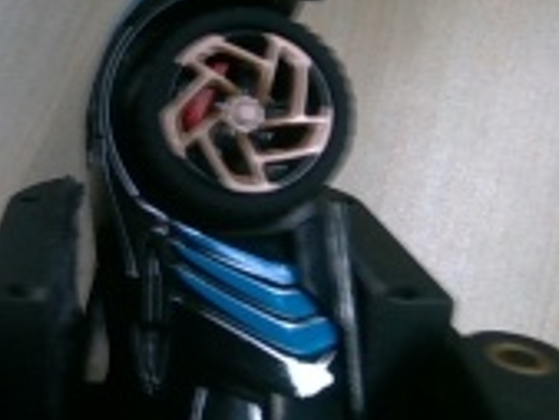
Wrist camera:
Ranking pixel (x=517, y=110) and pixel (x=431, y=305) by distance from the camera, which comes out farther? Reply in plain English.
Answer: Pixel (x=517, y=110) sits farther back.
What's the depth of pixel (x=147, y=28) in this frame? Report lengths in cm. Reply in plain English.
Answer: Roughly 8.0 cm from the viewpoint.
Depth reading at pixel (x=461, y=150)? Report lengths in cm. Reply in plain English.
Answer: About 14.6 cm from the camera.
What depth does the camera see pixel (x=487, y=74) at? Report lengths in cm. Reply in plain English.
Answer: Pixel (x=487, y=74) sits about 15.0 cm away.
